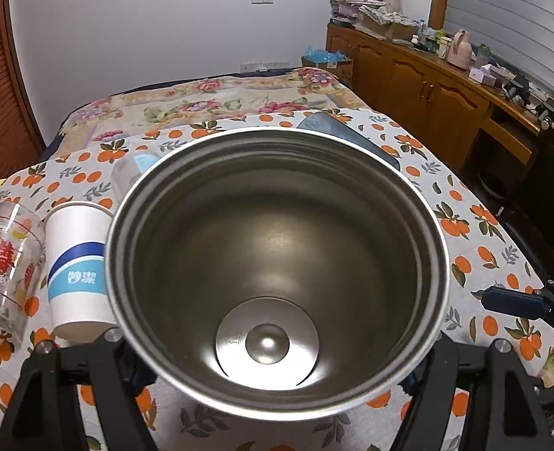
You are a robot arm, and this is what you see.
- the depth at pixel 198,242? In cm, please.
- approximately 10.0 cm
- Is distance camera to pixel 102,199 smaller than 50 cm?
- yes
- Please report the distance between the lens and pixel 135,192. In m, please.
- approximately 0.067 m
